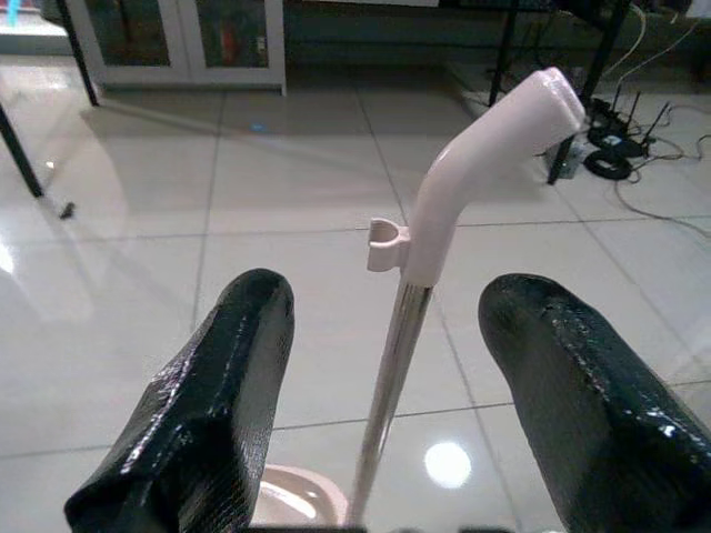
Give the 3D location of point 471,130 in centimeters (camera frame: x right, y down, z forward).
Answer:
(3.8, -4.4, 14.9)

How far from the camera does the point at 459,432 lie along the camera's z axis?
31.71 inches

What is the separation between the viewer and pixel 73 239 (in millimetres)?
1101

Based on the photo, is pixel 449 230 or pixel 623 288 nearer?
pixel 449 230

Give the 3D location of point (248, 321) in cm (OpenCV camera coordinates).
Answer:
(-1.7, 0.9, 7.2)

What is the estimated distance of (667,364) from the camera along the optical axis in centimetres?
92.1

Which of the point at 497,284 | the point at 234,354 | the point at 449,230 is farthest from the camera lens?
the point at 449,230

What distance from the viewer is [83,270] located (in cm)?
102.7

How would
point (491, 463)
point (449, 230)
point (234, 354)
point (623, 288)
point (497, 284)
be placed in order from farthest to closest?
point (623, 288) > point (491, 463) > point (449, 230) > point (497, 284) > point (234, 354)

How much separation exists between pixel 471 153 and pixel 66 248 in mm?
1183

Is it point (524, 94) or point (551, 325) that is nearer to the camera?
point (551, 325)

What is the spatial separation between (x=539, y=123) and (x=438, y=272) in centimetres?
7.0

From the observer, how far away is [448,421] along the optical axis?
2.688 feet

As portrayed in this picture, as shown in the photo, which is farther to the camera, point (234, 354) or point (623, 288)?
point (623, 288)

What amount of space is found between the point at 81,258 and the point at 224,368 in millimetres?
1173

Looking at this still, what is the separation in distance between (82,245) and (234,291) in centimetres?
118.2

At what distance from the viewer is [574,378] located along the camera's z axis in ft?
0.219

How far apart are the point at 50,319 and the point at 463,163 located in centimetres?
103.5

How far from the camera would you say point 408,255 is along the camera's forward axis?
0.587 feet

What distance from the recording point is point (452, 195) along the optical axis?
0.158m

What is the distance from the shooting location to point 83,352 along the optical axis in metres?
0.876

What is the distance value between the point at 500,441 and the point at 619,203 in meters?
0.880

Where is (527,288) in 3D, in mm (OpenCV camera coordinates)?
(37, 5, 98)
